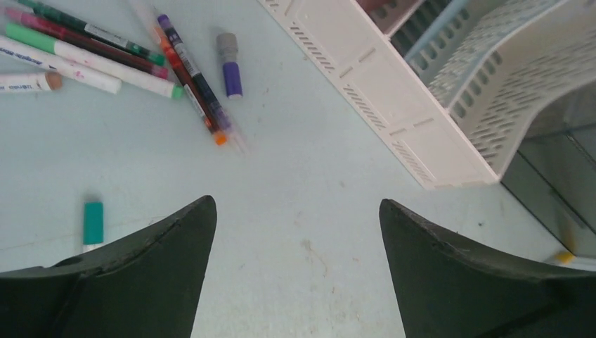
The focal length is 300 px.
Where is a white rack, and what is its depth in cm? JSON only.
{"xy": [533, 56], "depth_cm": 38.6}
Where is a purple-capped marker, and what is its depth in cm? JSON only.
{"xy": [226, 39], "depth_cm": 26.9}
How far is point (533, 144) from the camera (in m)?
0.31
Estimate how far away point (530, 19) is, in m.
0.28
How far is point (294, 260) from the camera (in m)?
0.28
